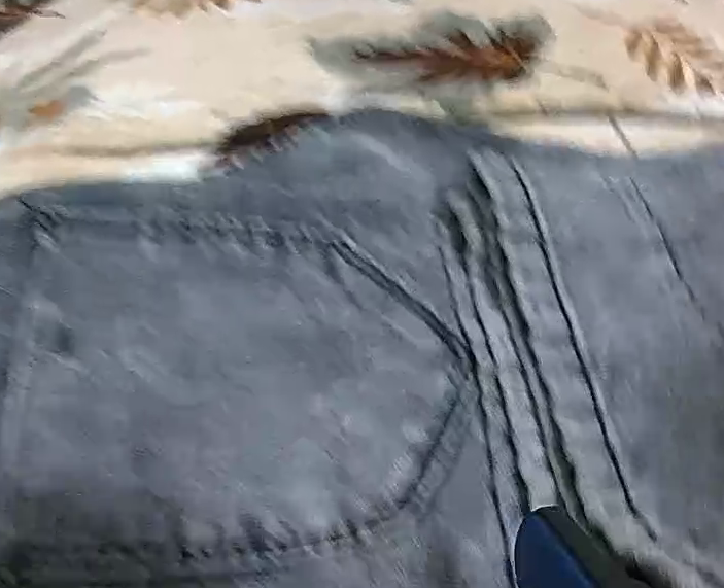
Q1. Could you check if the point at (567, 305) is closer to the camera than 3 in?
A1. No.

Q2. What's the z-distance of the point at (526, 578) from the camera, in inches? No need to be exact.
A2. 4 in.

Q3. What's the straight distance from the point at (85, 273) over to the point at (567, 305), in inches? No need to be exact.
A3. 6 in.

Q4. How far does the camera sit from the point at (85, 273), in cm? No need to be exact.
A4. 17 cm.

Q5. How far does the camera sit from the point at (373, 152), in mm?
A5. 239 mm.

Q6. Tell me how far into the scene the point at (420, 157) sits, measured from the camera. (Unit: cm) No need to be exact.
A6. 24 cm.

